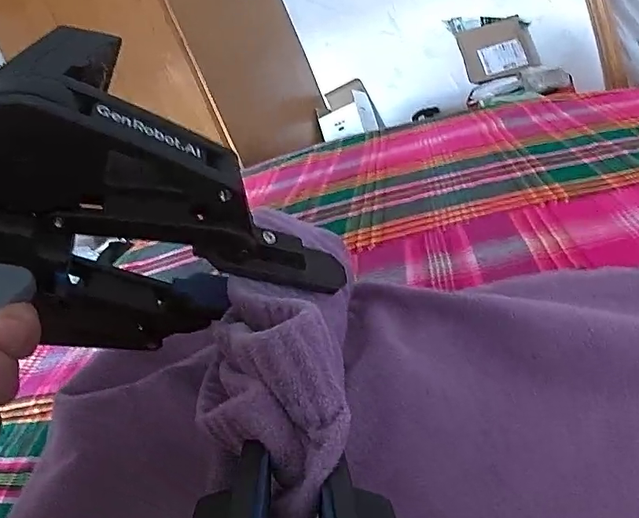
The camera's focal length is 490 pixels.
Q: Compute the depth of pixel (585, 229) in camera coordinates.
A: around 10.5 in
Q: Of the two, pixel (179, 494) and pixel (536, 208), which is closest to the camera?
A: pixel (179, 494)
Q: Please give distance of pixel (191, 33) from pixel (179, 494).
A: around 48.3 in
Q: Do you think pixel (191, 33) or pixel (126, 151) is closer to the camera?
A: pixel (126, 151)
Q: I need to know: is pixel (484, 98) nearer the camera than pixel (559, 382) is? Return a boolean.
A: false
Q: How long would a straight line from pixel (484, 98) to pixel (536, 208) be?
A: around 41.2 in
